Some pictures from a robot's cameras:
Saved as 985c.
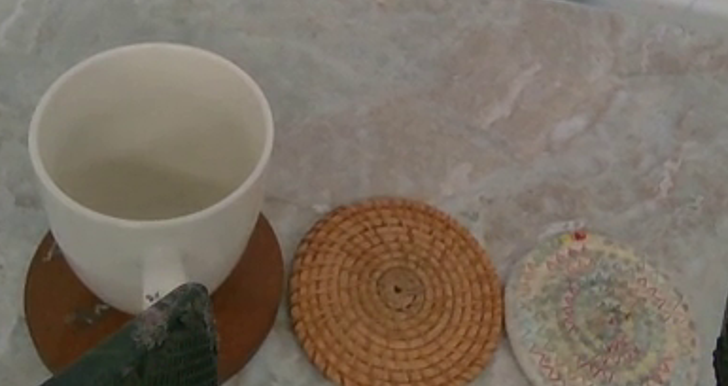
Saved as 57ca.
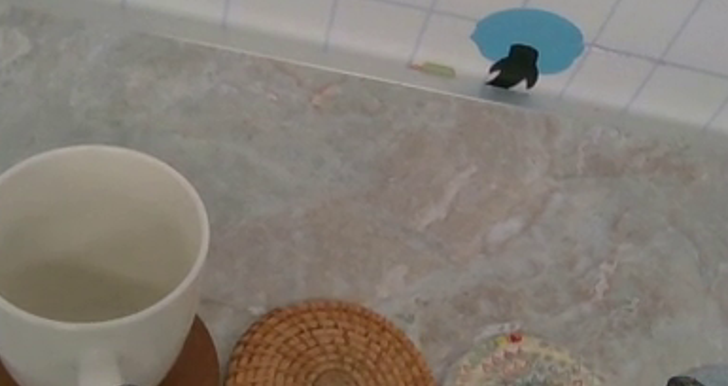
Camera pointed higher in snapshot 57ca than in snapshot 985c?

Yes.

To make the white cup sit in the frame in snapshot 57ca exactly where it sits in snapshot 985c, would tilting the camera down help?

Yes.

